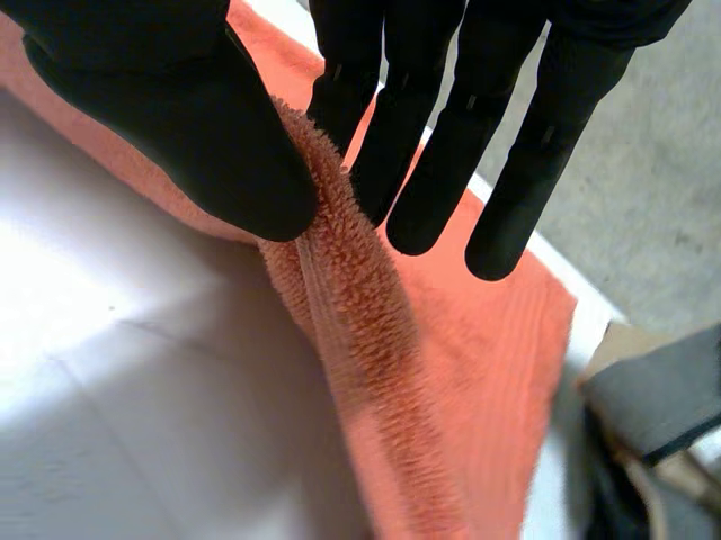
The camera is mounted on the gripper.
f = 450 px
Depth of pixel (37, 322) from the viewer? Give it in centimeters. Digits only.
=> 14.1
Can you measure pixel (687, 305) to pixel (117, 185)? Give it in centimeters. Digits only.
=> 58.8
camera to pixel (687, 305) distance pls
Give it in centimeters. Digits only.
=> 51.0
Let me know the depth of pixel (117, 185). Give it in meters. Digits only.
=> 0.199
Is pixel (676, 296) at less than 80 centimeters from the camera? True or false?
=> True.
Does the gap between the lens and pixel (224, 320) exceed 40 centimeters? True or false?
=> False.
